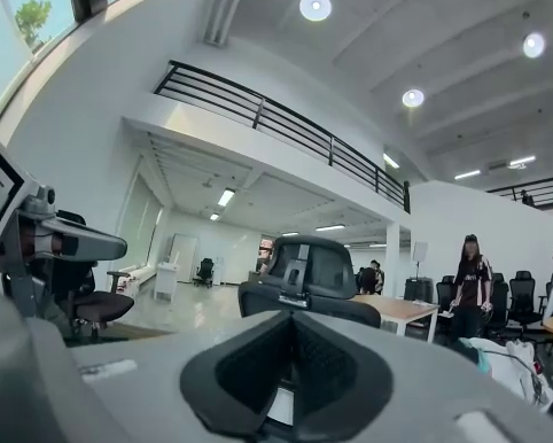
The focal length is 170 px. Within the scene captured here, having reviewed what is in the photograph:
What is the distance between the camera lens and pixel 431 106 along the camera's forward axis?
10.548ft

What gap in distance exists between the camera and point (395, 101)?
3.610 metres

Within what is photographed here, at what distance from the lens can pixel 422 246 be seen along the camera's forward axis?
2563mm

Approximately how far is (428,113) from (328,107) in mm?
3409

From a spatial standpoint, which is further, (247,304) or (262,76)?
(262,76)

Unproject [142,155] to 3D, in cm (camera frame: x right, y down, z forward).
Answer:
(-218.1, -105.5, 235.7)

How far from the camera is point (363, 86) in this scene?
3.552m

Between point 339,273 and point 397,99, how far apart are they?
5.661 meters

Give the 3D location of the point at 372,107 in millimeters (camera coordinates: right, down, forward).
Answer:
(2493, -3081, 3680)

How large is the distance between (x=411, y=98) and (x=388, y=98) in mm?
1217

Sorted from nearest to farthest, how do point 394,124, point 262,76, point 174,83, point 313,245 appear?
point 313,245
point 174,83
point 262,76
point 394,124

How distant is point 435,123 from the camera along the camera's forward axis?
364.2cm

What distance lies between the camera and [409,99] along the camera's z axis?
2.695m

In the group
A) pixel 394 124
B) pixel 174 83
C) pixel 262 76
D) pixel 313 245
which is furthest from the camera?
pixel 394 124

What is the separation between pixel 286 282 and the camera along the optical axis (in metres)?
0.468

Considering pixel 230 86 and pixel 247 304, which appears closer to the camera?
pixel 247 304

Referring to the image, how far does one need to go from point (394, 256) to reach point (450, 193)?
2177 mm

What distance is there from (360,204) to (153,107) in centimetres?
339.0

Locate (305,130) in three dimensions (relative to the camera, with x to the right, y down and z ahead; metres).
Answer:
(0.478, -1.566, 2.712)

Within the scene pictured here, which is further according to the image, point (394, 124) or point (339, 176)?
point (394, 124)

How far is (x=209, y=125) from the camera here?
186.4 centimetres

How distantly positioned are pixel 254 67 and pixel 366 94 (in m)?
3.076

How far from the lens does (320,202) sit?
140.37 inches
